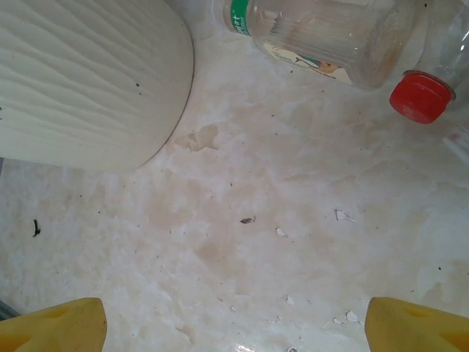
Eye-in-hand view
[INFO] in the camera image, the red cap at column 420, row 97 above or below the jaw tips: Above
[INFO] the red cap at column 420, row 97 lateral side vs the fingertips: Right
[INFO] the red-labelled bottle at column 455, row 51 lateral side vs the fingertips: Right
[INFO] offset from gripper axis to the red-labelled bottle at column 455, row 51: 5 inches to the right; 3 inches up
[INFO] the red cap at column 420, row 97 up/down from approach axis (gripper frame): 2 inches up
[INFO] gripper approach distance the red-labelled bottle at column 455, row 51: 5 inches
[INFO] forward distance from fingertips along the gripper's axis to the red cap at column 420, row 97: 5 inches
